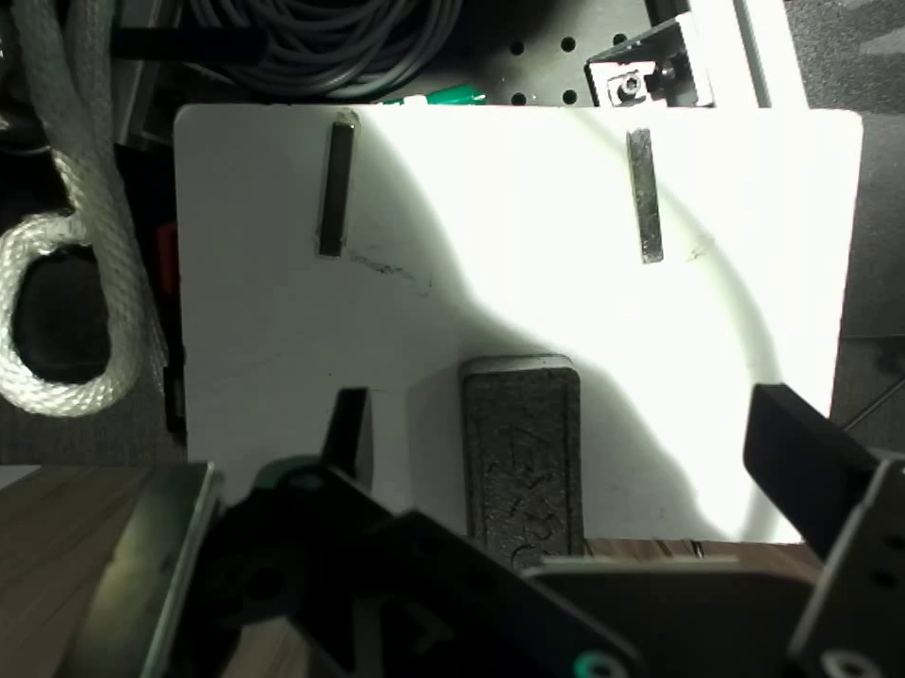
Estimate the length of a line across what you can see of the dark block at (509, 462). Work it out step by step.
Physical size ≈ 5.0 cm
Opposite edges: (464, 464), (580, 461)
Size in pixels = √((580 - 464)² + (464 - 461)²) = 116 px
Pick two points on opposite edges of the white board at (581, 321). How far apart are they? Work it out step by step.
Physical size ≈ 29.9 cm
Opposite edges: (182, 314), (840, 326)
Size in pixels = √((840 - 182)² + (326 - 314)²) = 658 px
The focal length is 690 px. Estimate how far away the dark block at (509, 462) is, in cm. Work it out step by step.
Distance = focal length × physical size / size in pixels = 690 × 5.0 / 116 = 29.7 cm
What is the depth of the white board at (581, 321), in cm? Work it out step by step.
Distance = focal length × physical size / size in pixels = 690 × 29.9 / 658 = 31.4 cm
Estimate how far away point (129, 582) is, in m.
0.089
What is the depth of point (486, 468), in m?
0.298
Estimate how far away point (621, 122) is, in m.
0.302
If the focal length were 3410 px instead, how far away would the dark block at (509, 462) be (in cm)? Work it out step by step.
Distance = focal length × physical size / size in pixels = 3410 × 5.0 / 116 = 147.0 cm
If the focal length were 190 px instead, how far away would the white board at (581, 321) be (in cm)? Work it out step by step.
Distance = focal length × physical size / size in pixels = 190 × 29.9 / 658 = 8.6 cm
